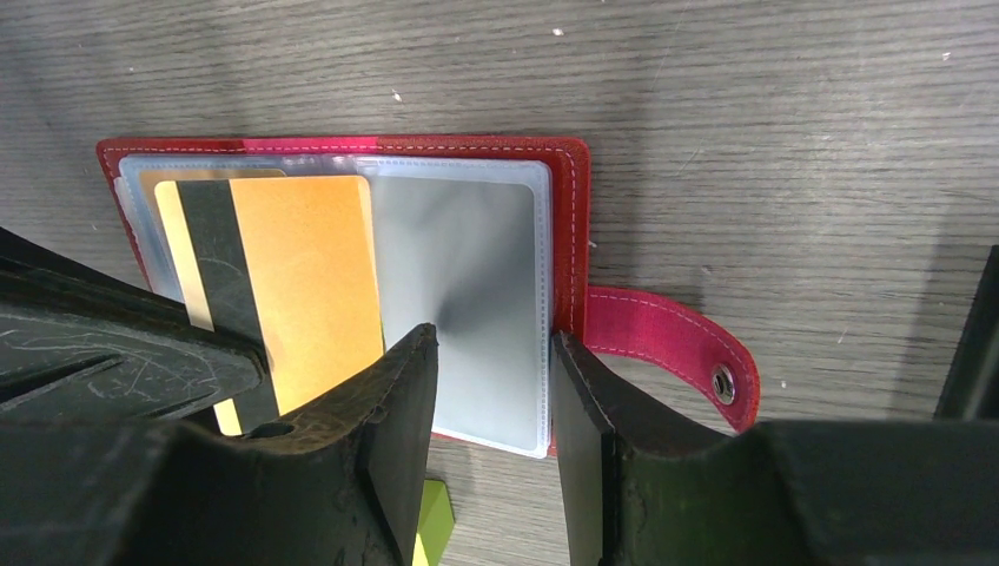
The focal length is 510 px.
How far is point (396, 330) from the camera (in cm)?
16.2
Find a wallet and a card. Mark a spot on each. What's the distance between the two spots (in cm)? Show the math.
Wallet: pixel (629, 323), depth: about 14.3 cm
Card: pixel (269, 236), depth: about 14.5 cm
Offset across the image: about 10.5 cm
Depth offset = 14.5 - 14.3 = 0.2 cm
Straight-line distance = sqrt(offset across the image^2 + depth offset^2) = sqrt(10.5^2 + 0.2^2) = 10.5 cm
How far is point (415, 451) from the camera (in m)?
0.110
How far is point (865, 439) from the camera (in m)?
0.034
